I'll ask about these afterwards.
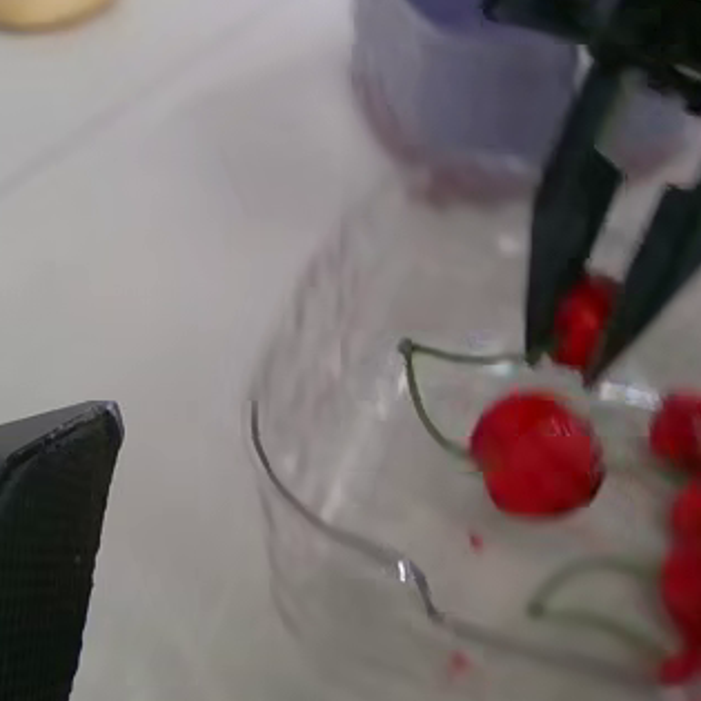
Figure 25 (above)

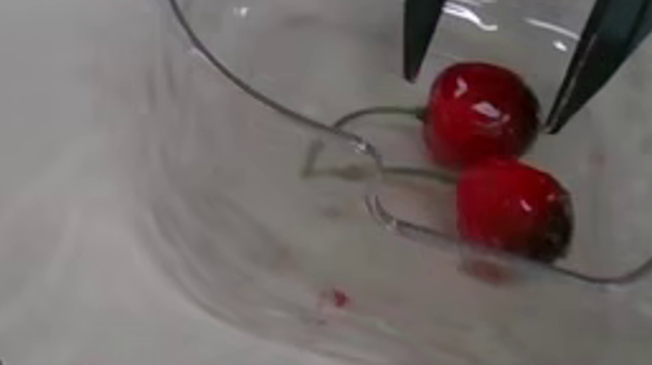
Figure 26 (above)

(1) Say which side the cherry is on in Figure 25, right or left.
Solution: right
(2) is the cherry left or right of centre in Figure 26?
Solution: right
